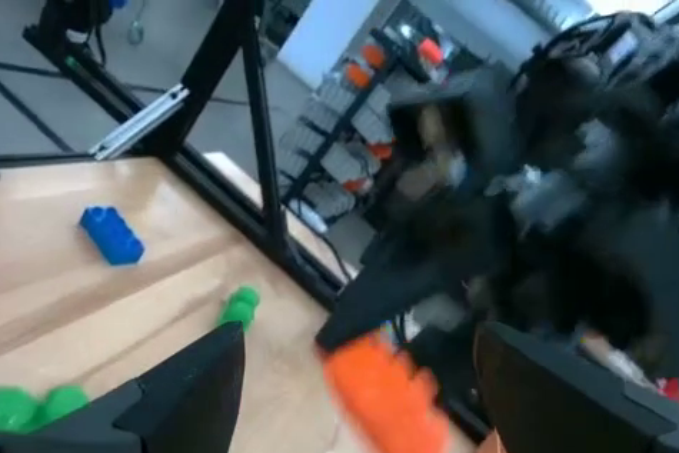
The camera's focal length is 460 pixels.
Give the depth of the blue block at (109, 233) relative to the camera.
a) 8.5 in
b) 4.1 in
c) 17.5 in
c)

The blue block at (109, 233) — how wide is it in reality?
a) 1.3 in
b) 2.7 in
a)

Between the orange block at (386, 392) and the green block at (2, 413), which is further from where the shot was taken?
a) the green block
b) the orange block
a)

